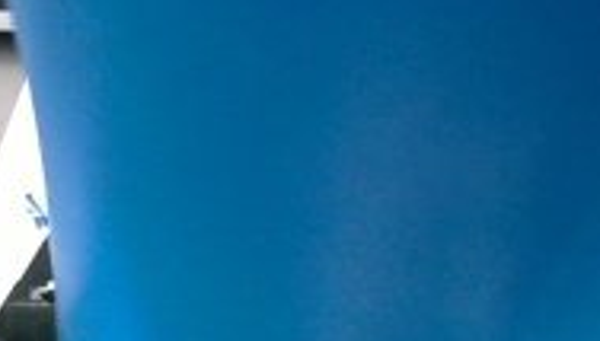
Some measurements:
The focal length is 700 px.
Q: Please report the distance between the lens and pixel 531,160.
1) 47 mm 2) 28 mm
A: 1
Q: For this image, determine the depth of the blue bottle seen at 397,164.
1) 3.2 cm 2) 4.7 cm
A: 2
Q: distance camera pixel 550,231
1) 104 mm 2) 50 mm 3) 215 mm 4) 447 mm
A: 2
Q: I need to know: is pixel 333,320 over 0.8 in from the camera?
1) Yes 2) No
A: 1
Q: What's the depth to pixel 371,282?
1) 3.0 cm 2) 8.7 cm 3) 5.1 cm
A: 3
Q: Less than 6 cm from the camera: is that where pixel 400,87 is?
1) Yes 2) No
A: 1
